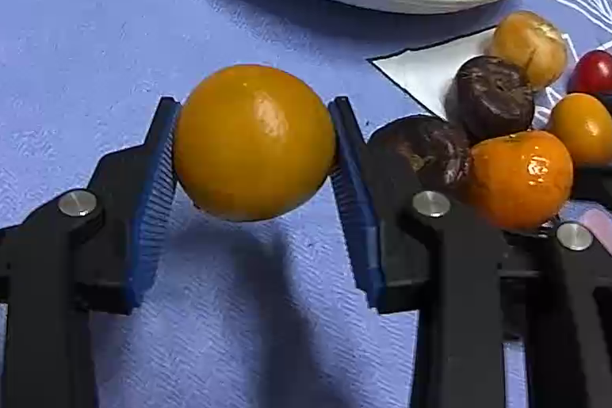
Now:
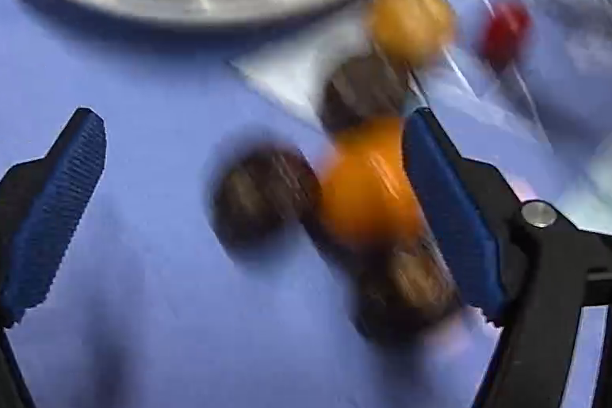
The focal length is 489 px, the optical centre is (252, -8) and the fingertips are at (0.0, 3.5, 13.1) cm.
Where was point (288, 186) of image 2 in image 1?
[458, 161]
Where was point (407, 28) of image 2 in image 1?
[536, 51]
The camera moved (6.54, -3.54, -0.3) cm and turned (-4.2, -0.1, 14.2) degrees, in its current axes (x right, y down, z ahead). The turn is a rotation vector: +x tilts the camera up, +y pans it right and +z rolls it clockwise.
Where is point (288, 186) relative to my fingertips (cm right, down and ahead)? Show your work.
Match in image 1: (458, 161)
Lens distortion: too large to triangulate
Depth by eye ≈ 14.6 cm
Right of the camera ≈ 1.1 cm
Down from the camera ≈ 6.2 cm
From the fingertips = (right, down, depth) − fingertips = (1.1, 6.2, 14.6) − (0.0, 3.5, 13.1) = (1.1, 2.7, 1.5) cm
Would the fingertips close on that exact spot? no
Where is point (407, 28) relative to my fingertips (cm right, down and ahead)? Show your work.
Match in image 1: (536, 51)
Lens distortion: too large to triangulate
Depth by eye ≈ 20.0 cm
Right of the camera ≈ 6.5 cm
Down from the camera ≈ 1.5 cm
From the fingertips = (right, down, depth) − fingertips = (6.5, 1.5, 20.0) − (0.0, 3.5, 13.1) = (6.5, -2.0, 6.9) cm
Would the fingertips close on that exact spot? no
